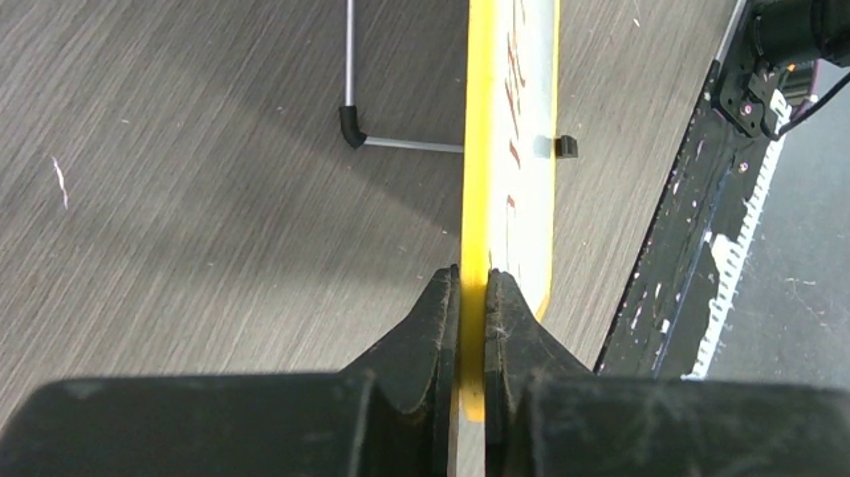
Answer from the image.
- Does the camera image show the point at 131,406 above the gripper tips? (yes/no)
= No
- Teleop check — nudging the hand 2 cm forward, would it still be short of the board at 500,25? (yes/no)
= Yes
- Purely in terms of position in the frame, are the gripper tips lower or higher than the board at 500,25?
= Lower
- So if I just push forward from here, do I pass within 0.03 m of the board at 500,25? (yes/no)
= No
